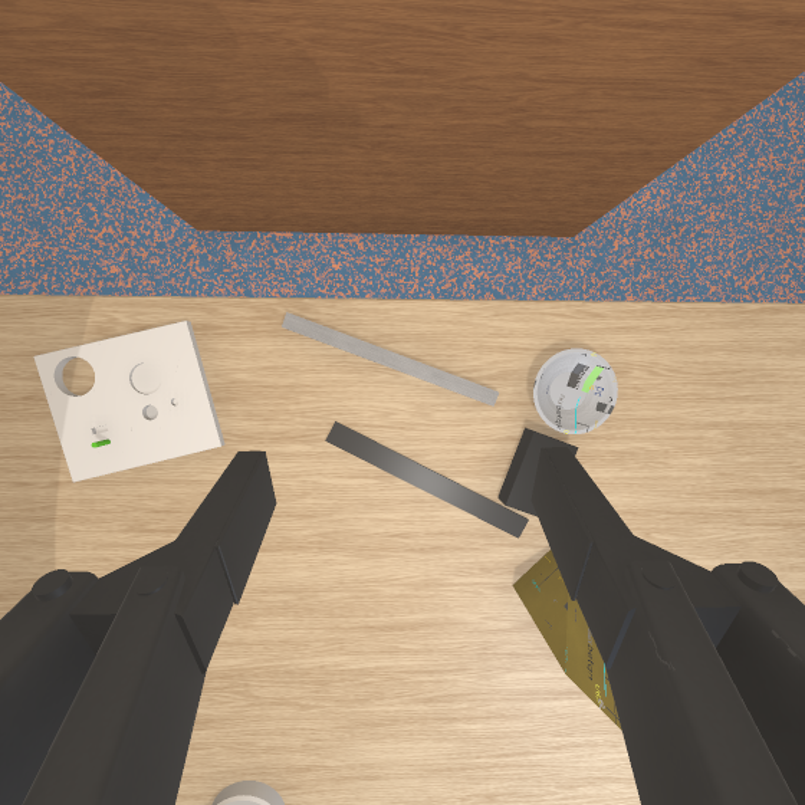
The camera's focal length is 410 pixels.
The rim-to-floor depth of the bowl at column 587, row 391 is 1.8 centimetres.
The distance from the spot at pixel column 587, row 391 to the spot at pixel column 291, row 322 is 33.6 centimetres.
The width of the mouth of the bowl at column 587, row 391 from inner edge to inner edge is 8.5 centimetres.
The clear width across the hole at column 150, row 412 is 1.6 centimetres.
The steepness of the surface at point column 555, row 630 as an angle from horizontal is 90 degrees.
